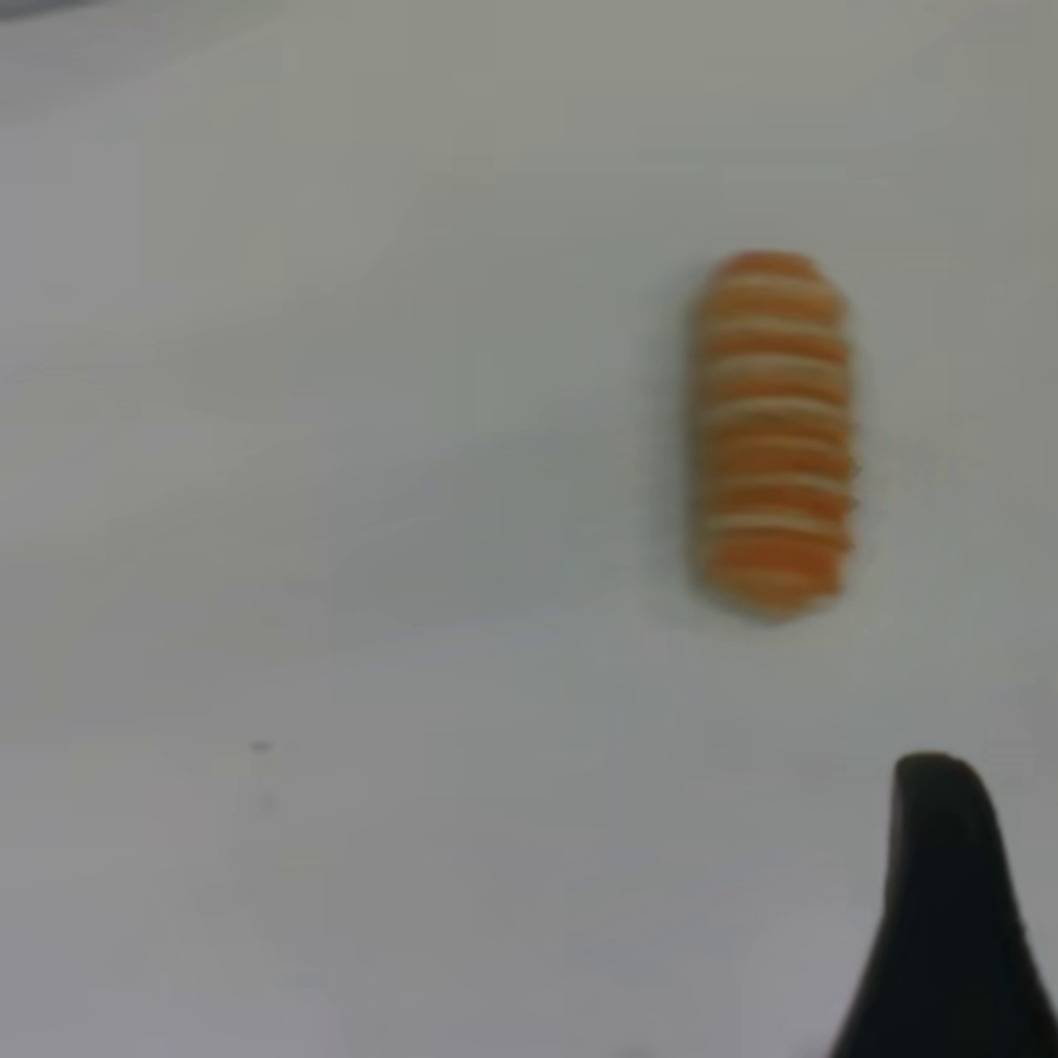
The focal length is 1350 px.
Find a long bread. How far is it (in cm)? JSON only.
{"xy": [774, 426], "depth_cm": 49.5}
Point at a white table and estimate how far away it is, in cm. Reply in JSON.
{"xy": [331, 662], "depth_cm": 50.0}
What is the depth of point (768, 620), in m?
0.51
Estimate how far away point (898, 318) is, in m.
0.56
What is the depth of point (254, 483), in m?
0.53
